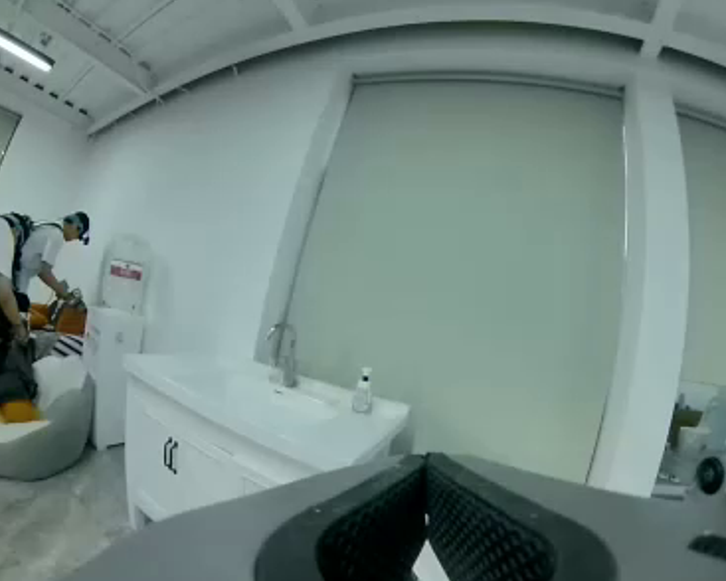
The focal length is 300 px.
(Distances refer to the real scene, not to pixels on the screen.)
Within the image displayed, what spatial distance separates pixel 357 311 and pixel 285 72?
172.2 centimetres

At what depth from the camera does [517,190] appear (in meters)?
1.247

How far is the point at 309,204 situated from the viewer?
1624mm

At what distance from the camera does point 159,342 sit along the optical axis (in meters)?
1.753

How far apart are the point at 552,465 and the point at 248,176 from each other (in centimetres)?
213.7

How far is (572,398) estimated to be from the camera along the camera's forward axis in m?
0.976

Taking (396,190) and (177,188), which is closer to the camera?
(396,190)

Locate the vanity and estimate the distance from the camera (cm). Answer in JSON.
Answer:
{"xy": [220, 441], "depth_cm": 81.6}

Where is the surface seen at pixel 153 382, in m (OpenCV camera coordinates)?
(-0.740, 0.298, 0.939)

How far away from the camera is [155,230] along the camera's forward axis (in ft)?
6.594

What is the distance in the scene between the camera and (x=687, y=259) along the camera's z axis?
75.2 cm

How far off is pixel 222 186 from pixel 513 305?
1.763 metres

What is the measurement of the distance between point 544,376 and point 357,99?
187.4cm

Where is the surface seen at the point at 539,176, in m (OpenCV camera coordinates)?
(0.811, -0.566, 1.221)

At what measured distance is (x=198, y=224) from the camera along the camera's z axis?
1.790m

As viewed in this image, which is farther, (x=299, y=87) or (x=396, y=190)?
(x=299, y=87)

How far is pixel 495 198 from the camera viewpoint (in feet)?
4.197

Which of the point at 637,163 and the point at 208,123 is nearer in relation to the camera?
the point at 637,163
